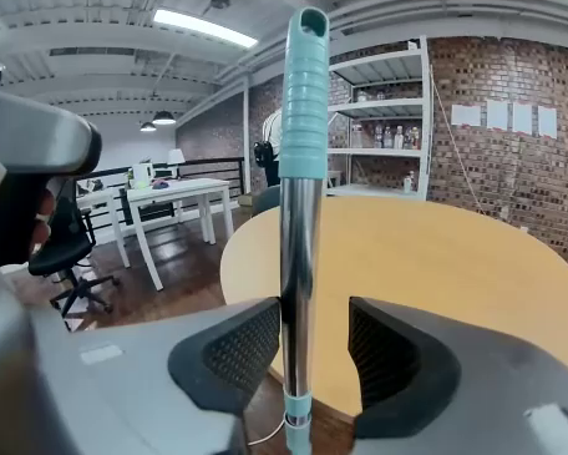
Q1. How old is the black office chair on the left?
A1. I can't tell its age from the photo.

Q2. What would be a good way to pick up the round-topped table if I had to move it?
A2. Clear it, then lift with two people.

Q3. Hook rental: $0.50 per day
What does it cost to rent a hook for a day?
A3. $0.50

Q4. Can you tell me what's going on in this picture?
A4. A gripper's two jaws are on either side of an upright metal pole with teal plastic parts, in a workshop-like room with a round table, white desks, shelves and brick walls.

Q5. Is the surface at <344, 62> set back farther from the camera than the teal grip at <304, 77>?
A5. yes

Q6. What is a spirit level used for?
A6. It checks whether a surface is perfectly horizontal or vertical.

